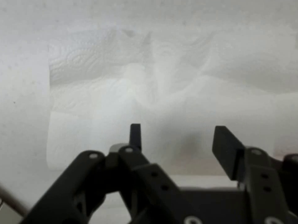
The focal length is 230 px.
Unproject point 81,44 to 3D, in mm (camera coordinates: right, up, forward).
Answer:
(-65, 65, 216)

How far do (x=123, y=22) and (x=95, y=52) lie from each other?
0.131 ft

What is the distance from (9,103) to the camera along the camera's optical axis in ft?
0.815

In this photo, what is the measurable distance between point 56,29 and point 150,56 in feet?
0.300

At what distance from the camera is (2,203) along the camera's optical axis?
0.325 metres

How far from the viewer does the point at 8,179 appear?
0.310 meters

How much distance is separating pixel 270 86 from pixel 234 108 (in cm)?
4.1

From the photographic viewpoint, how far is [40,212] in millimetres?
79

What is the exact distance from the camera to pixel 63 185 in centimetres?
9.3

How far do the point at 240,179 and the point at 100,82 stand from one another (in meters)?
0.162

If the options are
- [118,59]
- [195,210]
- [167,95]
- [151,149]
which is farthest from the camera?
[151,149]

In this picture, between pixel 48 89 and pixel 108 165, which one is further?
pixel 48 89

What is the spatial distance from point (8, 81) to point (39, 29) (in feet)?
0.231

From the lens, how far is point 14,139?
0.274 m

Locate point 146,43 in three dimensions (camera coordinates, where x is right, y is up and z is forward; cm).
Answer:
(-0.2, 6.5, 21.6)

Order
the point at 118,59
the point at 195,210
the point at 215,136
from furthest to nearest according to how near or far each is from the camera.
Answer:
1. the point at 118,59
2. the point at 215,136
3. the point at 195,210

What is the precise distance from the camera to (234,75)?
0.768 feet

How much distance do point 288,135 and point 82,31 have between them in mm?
247

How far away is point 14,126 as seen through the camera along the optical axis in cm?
26.4

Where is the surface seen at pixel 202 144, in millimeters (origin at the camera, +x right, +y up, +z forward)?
(62, -37, 267)

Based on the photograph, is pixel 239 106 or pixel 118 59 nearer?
pixel 118 59

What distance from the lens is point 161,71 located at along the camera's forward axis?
0.231 meters

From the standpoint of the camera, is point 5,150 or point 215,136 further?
point 5,150
